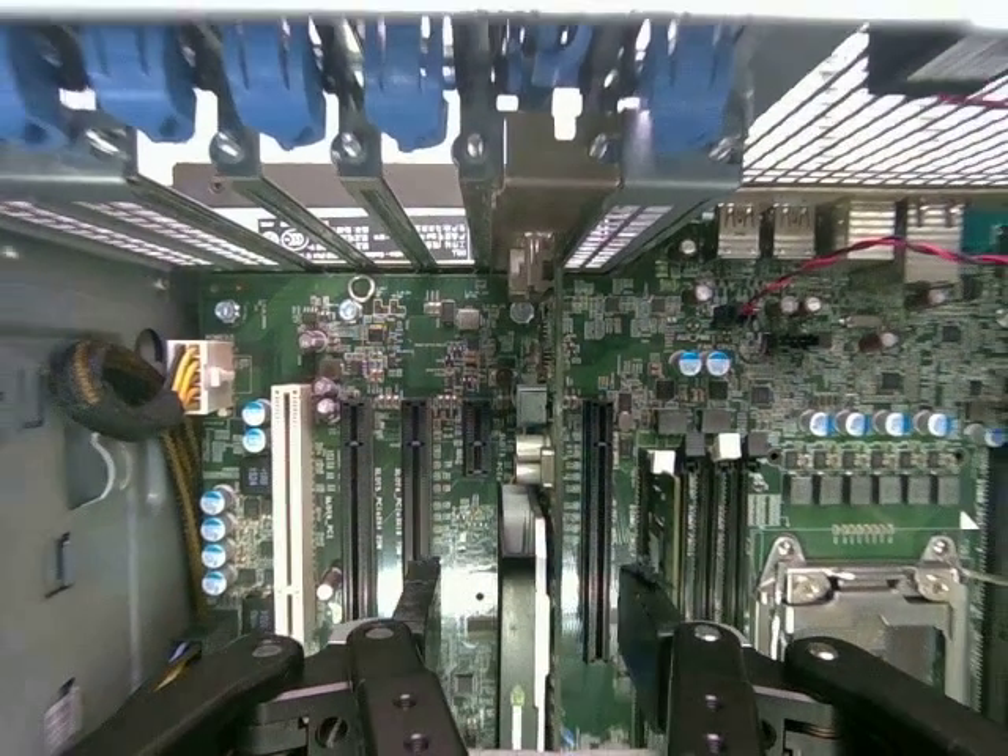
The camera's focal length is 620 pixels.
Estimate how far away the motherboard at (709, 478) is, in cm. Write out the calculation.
Physical size ≈ 26.8 cm
Endpoints: (209, 498), (987, 468)
Size in the image = sqrt((987 - 209)^2 + (498 - 468)^2) = 779 px
Distance = focal length * physical size / size in the image = 620 * 26.8 / 779 = 21.3 cm
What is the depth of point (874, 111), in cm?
12.1
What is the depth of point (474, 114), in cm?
10.1
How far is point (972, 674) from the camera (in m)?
0.218
